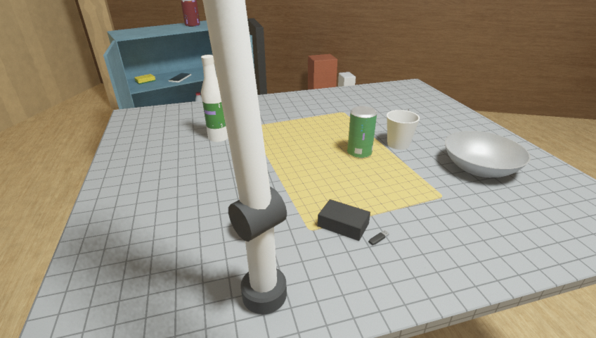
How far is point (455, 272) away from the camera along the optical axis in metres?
0.600

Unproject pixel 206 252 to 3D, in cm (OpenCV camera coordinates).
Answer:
(-16.6, 15.2, 64.3)

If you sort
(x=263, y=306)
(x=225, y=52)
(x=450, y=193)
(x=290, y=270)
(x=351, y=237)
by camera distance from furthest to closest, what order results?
(x=450, y=193), (x=351, y=237), (x=290, y=270), (x=263, y=306), (x=225, y=52)

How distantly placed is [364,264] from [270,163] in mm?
386

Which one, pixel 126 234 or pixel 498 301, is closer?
pixel 498 301

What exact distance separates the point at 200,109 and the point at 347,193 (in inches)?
25.86

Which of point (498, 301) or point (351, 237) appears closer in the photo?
point (498, 301)

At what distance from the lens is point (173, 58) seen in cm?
226.0

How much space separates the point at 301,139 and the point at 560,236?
0.632 m

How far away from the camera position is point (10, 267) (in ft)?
5.422

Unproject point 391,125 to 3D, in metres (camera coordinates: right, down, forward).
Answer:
(0.247, -0.114, 0.928)

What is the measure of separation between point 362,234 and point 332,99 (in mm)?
708

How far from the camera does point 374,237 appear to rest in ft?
2.172

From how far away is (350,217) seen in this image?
2.201 feet

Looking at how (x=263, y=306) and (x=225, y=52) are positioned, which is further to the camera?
(x=263, y=306)

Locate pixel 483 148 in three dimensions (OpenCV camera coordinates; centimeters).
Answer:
(48.5, -5.4, 92.3)

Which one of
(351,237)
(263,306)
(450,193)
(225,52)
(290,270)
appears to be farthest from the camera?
(450,193)

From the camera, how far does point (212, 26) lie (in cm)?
34.7

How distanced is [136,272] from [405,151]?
700 mm

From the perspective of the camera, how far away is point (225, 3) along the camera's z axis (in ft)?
1.098

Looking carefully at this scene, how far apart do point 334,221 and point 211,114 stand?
49.0cm

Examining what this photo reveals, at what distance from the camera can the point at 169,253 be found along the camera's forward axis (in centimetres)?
64.1

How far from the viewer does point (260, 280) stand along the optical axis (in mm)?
512
